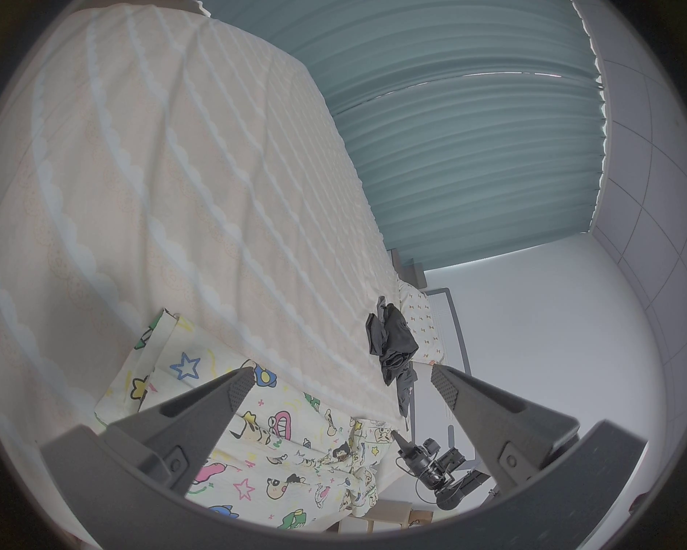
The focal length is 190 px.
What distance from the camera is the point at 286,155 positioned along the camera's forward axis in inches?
14.45

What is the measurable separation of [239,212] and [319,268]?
0.209 metres

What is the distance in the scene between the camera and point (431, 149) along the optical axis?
1128 mm

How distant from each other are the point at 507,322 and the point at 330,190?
167.1cm

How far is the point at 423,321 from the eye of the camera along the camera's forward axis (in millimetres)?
1424

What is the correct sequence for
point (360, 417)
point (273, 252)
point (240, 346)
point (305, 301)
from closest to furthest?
point (240, 346)
point (273, 252)
point (305, 301)
point (360, 417)

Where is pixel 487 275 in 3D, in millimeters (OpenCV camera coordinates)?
(1428, -3, 1593)

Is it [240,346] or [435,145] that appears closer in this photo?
[240,346]

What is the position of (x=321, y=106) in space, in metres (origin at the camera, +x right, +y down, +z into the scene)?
(-0.107, -0.834, 0.742)

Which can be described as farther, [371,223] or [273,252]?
[371,223]

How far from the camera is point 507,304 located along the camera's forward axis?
1.315 metres

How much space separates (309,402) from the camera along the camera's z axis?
9.80 inches

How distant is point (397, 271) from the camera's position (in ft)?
5.727

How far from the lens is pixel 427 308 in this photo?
1.567 m

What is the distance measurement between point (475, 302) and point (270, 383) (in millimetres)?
1808

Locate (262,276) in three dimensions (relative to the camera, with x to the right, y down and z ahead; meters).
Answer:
(-0.110, 0.001, 0.245)

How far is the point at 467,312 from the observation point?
145.0 cm

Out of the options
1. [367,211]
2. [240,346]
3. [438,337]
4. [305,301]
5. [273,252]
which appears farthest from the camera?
[438,337]

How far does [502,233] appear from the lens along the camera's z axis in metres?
1.486

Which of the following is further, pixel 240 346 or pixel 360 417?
pixel 360 417

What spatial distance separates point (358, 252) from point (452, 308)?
128.9 cm

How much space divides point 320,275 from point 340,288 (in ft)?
0.333

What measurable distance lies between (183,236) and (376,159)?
4.656ft
